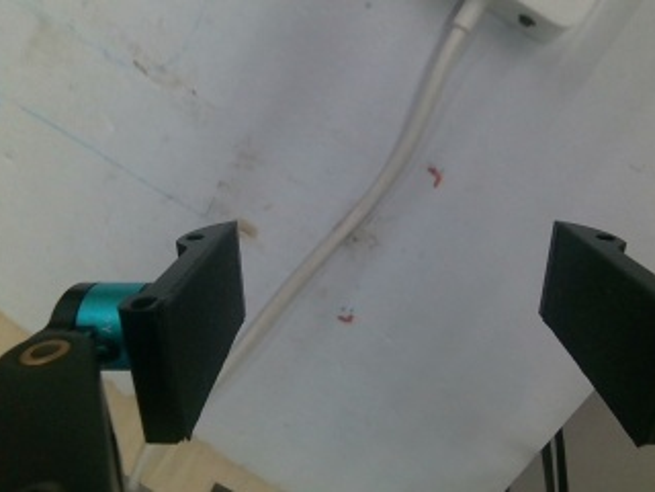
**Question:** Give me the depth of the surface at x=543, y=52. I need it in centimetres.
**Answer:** About 21 centimetres.

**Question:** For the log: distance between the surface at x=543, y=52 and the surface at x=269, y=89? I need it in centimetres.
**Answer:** About 14 centimetres.

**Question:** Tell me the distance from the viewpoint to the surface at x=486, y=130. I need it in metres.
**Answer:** About 0.23 metres.

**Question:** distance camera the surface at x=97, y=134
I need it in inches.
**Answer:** About 10 inches.

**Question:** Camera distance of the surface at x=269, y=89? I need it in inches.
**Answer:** About 10 inches.

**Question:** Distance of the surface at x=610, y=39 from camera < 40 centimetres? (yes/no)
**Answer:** Yes.

